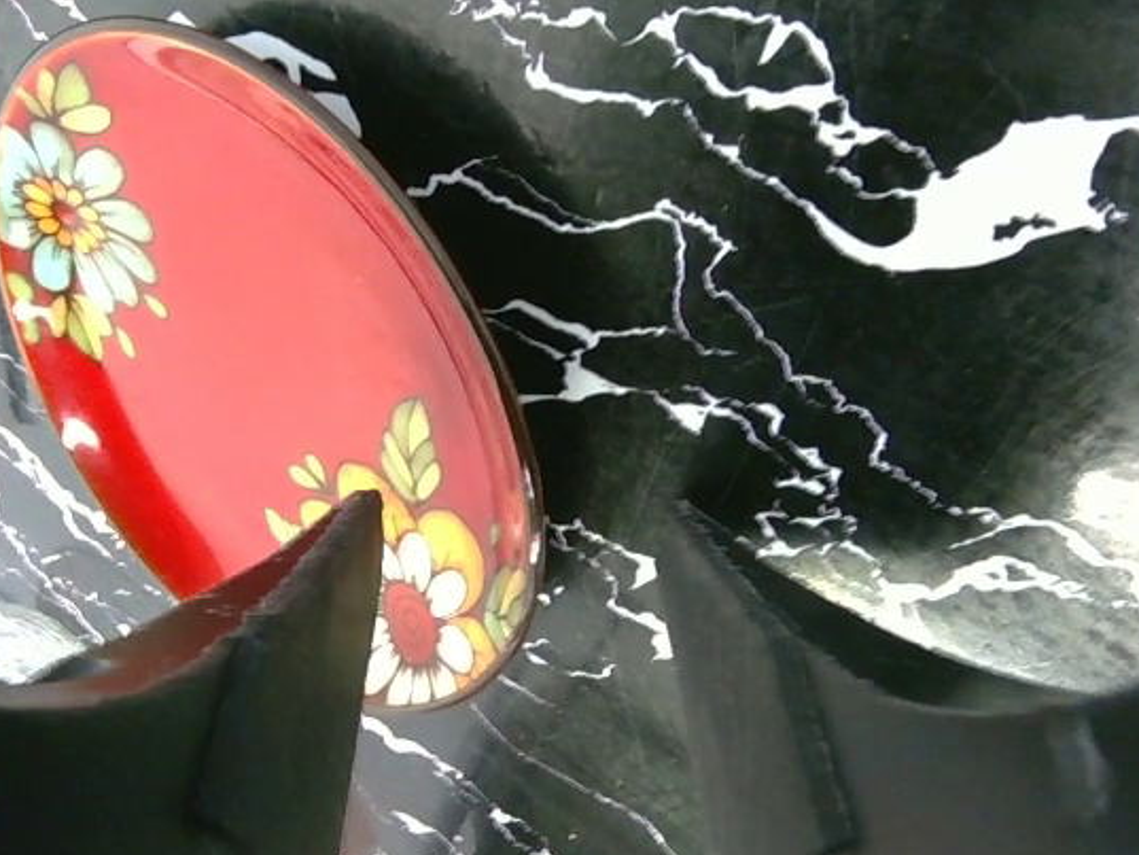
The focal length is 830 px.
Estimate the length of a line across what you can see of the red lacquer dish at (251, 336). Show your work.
True size ≈ 15.1 cm
Edge pixels: (67, 35), (460, 697)
Apparent size = sqrt((460 - 67)^2 + (697 - 35)^2) = 770 px
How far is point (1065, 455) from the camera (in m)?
0.111
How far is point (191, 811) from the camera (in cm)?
6.8
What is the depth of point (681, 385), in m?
0.138
